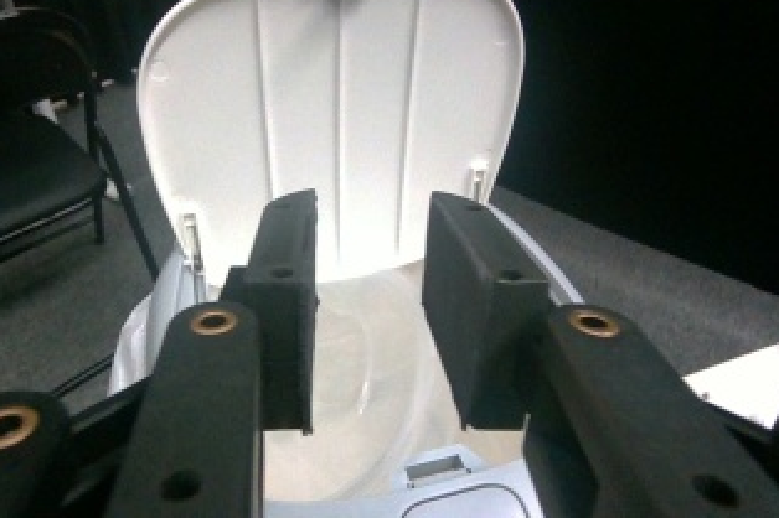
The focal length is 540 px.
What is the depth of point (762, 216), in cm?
112.3
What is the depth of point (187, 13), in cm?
20.0
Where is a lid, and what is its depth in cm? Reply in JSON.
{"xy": [331, 73], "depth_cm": 22.5}
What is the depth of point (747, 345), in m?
1.111
